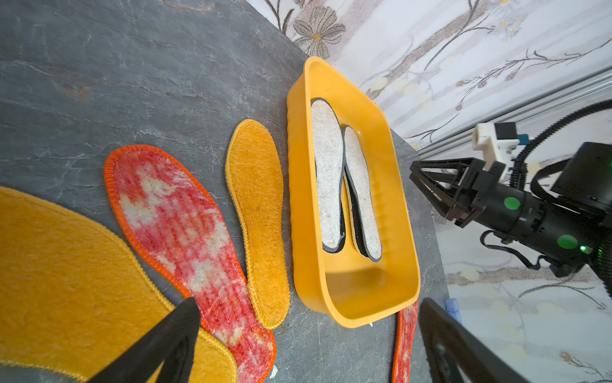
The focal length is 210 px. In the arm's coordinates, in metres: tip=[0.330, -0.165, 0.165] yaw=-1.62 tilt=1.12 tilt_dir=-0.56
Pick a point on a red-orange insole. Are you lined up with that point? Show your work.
Red-orange insole: pixel (166, 210)
Where the gripper would land if lowered straight down: (197, 302)
Gap right in the image ≈ -0.040 m
Gap up in the image ≈ 0.070 m
Image right, in the arm's axes = (cos(yaw), sin(yaw)) = (cos(-1.62), sin(-1.62)) = (-0.049, -0.999)
Image up, in the arm's axes = (-sin(yaw), cos(yaw)) = (0.999, -0.049)
Move = gap right · image right + gap up · image up = -0.040 · (-0.049, -0.999) + 0.070 · (0.999, -0.049) = (0.072, 0.037) m
Target = tip + move = (0.330, -0.165) + (0.072, 0.037) = (0.402, -0.128) m
Distance to move = √(0.072² + 0.037²) = 0.081 m
Lined up (within 0.02 m)? 0.081 ≥ 0.02, so no
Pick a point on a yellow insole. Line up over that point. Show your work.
Yellow insole: pixel (81, 301)
Where the gripper would land if lowered straight down: (197, 302)
Gap right in the image ≈ -0.074 m
Gap up in the image ≈ 0.002 m
Image right, in the arm's axes = (cos(yaw), sin(yaw)) = (cos(-1.62), sin(-1.62)) = (-0.049, -0.999)
Image up, in the arm's axes = (-sin(yaw), cos(yaw)) = (0.999, -0.049)
Move = gap right · image right + gap up · image up = -0.074 · (-0.049, -0.999) + 0.002 · (0.999, -0.049) = (0.006, 0.074) m
Target = tip + move = (0.330, -0.165) + (0.006, 0.074) = (0.336, -0.091) m
Distance to move = √(0.006² + 0.074²) = 0.074 m
Already lined up (within 0.02 m)? 0.074 ≥ 0.02, so no
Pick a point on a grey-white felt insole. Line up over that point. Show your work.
Grey-white felt insole: pixel (326, 126)
Where the gripper would land if lowered straight down: (197, 302)
Gap right in the image ≈ 0.152 m
Gap up in the image ≈ 0.254 m
Image right, in the arm's axes = (cos(yaw), sin(yaw)) = (cos(-1.62), sin(-1.62)) = (-0.049, -0.999)
Image up, in the arm's axes = (-sin(yaw), cos(yaw)) = (0.999, -0.049)
Move = gap right · image right + gap up · image up = 0.152 · (-0.049, -0.999) + 0.254 · (0.999, -0.049) = (0.246, -0.164) m
Target = tip + move = (0.330, -0.165) + (0.246, -0.164) = (0.576, -0.329) m
Distance to move = √(0.246² + (-0.164)²) = 0.296 m
Already lined up (within 0.02 m)? 0.296 ≥ 0.02, so no
